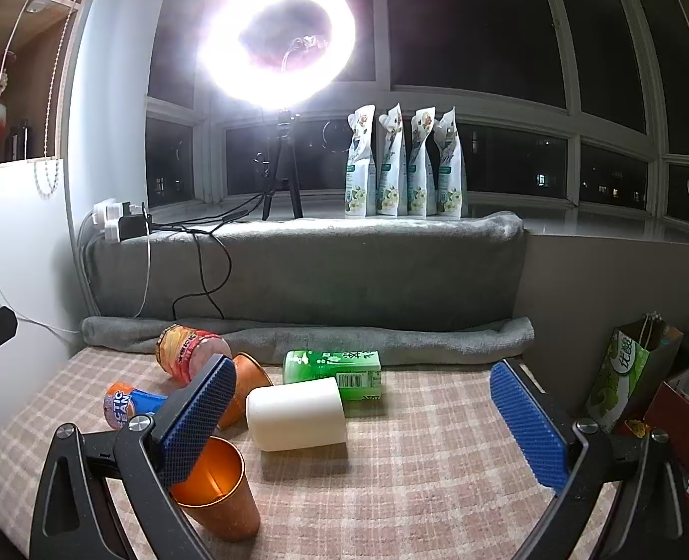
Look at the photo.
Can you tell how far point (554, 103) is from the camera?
Somewhere near 96.3 cm.
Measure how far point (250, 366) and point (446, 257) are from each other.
About 30.6 cm, straight-line.
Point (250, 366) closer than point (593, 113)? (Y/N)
Y
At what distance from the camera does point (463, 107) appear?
Depth: 100.5 cm.
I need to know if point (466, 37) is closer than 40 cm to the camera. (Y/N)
N
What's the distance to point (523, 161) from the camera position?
Maybe 108.2 cm.
